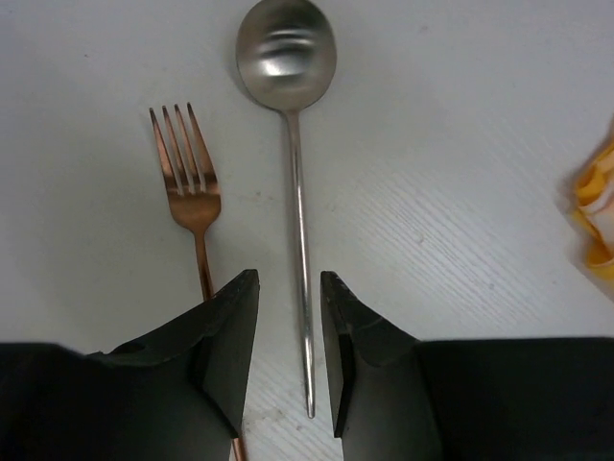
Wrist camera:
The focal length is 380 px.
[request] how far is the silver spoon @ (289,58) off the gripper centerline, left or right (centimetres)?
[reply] 0.3 left
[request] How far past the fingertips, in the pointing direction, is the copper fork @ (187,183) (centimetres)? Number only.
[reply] 5.7
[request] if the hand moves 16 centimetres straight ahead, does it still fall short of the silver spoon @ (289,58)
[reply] no
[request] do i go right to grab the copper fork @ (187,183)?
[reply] no
